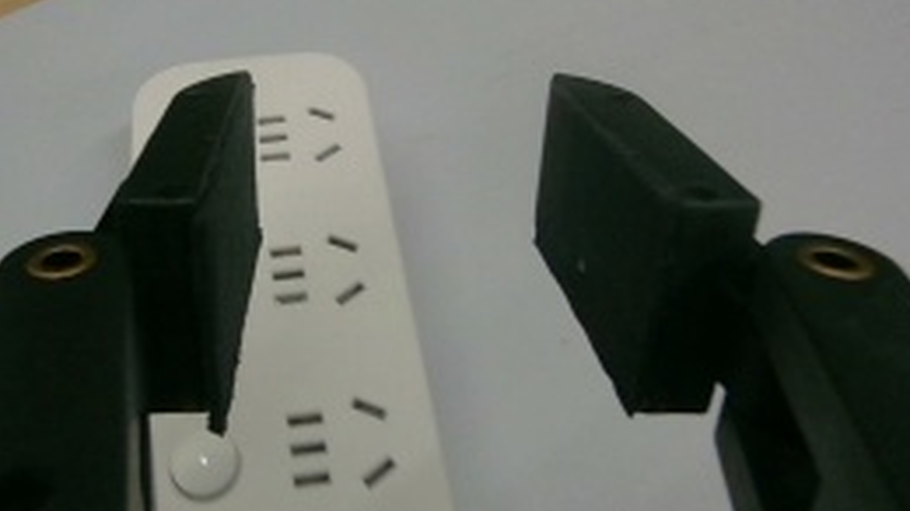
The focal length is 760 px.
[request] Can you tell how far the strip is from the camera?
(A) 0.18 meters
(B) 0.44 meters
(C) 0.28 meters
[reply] A
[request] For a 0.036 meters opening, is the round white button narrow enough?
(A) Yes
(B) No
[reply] A
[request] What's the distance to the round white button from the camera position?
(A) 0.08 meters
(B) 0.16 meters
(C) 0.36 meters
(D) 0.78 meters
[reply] B
